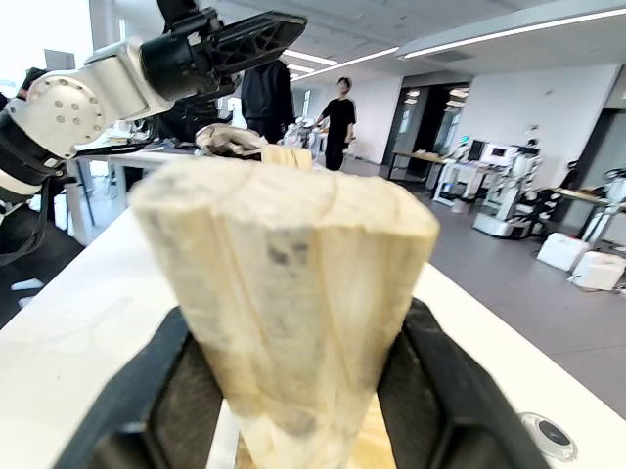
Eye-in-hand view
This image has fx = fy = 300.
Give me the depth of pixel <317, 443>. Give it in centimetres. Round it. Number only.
8
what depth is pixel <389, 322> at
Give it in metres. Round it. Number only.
0.06
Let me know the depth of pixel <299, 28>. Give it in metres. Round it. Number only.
0.24
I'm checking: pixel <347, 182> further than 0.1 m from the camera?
nope
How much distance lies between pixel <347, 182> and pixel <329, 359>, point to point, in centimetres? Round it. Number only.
4
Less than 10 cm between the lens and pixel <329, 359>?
yep
